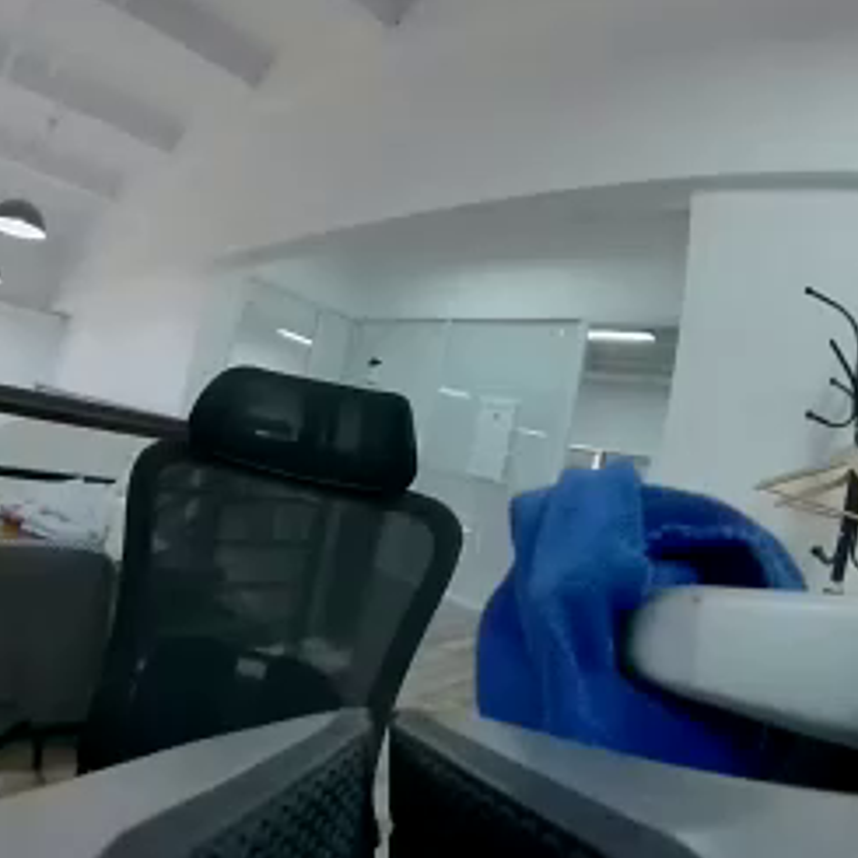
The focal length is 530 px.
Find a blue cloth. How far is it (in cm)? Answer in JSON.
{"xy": [604, 541], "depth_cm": 12.3}
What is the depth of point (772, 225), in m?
1.353
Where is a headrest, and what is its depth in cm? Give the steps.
Position in the image: (299, 429)
Edge pixels: (195, 408), (415, 450)
Span in pixels = sqrt((415 - 195)**2 + (450 - 408)**2) = 224 px
Real span ~ 34.6 cm
Depth = focal length * real span / span in pixels = 530 * 34.6 / 224 = 81.9 cm
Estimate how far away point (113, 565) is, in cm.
84.8
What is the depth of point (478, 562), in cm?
410.3
